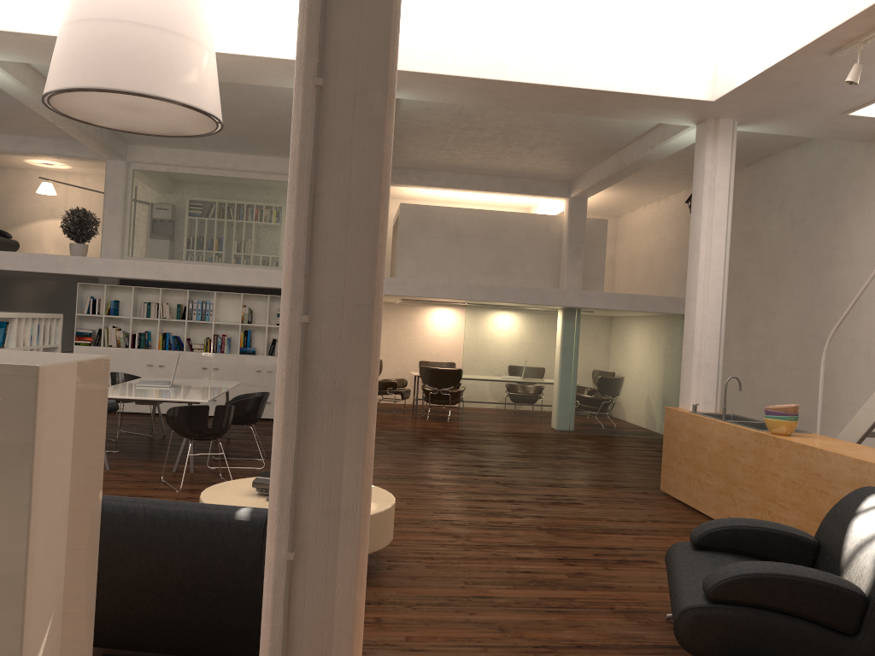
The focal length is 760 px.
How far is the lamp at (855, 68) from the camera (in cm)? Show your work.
Opposite edges: (861, 46), (846, 83)
Actual size ≈ 37.2 cm
Size in pixels = √((861 − 846)² + (83 − 46)²) = 40 px
Depth = focal length × actual size ÷ size in pixels = 760 × 37.2 ÷ 40 = 706.8 cm
